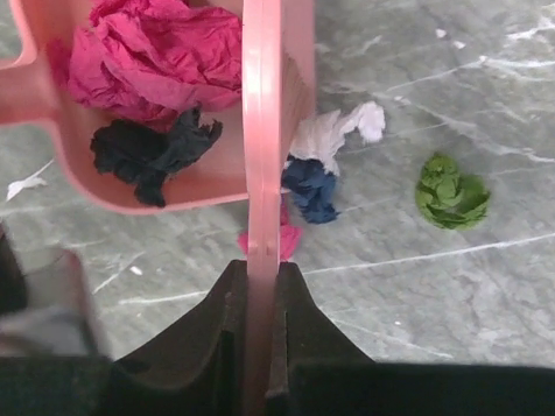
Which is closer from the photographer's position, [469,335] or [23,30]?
[23,30]

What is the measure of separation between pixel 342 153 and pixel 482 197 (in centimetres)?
7.8

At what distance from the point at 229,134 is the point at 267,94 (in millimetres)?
141

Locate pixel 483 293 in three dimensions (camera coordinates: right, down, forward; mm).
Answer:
(125, 52, 306)

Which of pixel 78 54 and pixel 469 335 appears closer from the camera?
pixel 78 54

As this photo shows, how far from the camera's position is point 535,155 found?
10.20 inches

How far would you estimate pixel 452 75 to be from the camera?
0.800 ft

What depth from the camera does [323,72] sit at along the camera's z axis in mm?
251

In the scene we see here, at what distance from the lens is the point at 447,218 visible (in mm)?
265

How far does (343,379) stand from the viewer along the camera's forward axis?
33 mm

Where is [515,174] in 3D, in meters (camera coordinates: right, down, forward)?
(0.126, -0.018, 0.265)

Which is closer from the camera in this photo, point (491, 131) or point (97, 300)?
point (491, 131)

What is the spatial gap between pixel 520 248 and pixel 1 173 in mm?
308

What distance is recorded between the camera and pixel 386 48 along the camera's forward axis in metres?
0.241

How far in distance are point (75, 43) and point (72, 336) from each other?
0.157 meters

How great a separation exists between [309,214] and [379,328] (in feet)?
0.336

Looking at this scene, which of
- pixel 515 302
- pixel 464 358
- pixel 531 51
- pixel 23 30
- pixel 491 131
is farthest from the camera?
pixel 464 358

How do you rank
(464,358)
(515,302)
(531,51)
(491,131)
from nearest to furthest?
(531,51)
(491,131)
(515,302)
(464,358)

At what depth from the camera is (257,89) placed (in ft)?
0.423

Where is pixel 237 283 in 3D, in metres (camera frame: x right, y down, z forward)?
(-0.010, 0.018, 0.120)

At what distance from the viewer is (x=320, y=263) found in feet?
1.013

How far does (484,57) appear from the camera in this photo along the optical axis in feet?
0.781

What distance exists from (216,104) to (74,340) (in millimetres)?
162
